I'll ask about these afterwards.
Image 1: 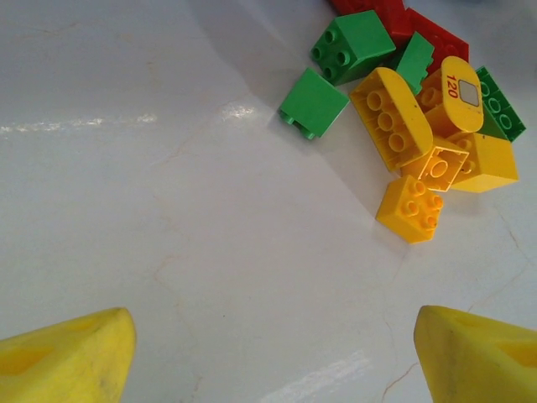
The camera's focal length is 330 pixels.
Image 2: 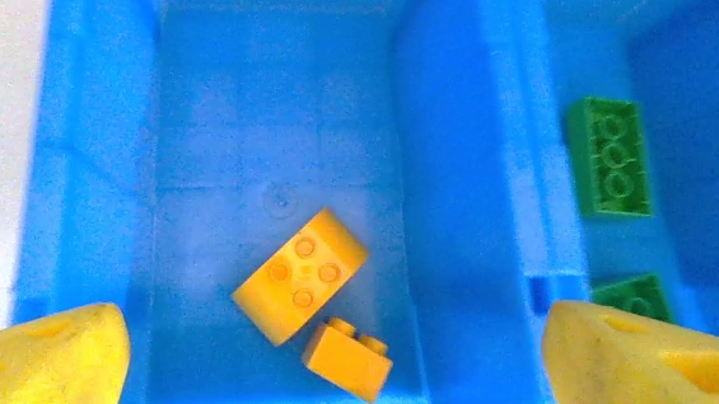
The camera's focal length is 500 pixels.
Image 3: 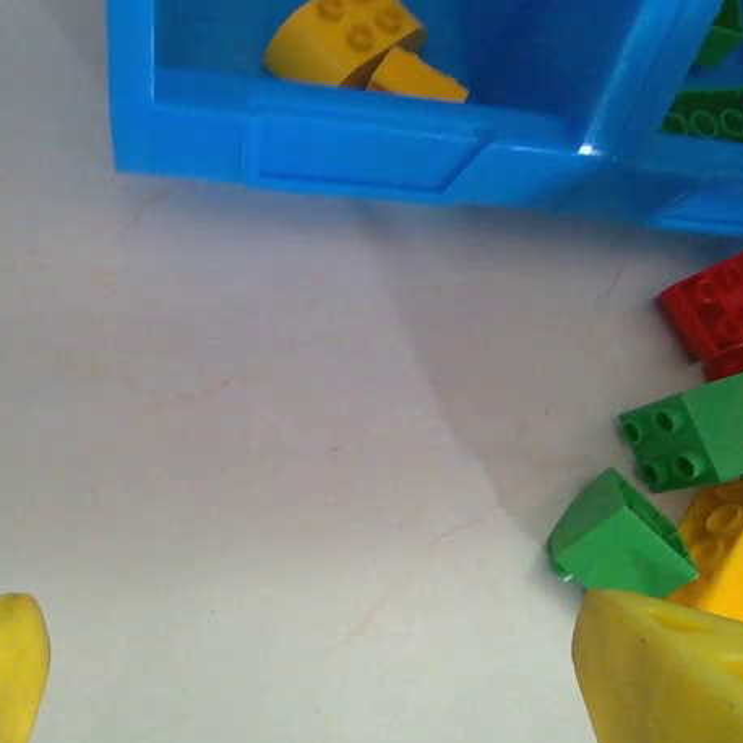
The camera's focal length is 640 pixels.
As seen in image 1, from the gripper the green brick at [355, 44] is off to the right.
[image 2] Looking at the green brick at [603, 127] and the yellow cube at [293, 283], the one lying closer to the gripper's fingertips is the yellow cube.
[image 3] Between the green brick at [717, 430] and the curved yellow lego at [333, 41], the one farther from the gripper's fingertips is the curved yellow lego.
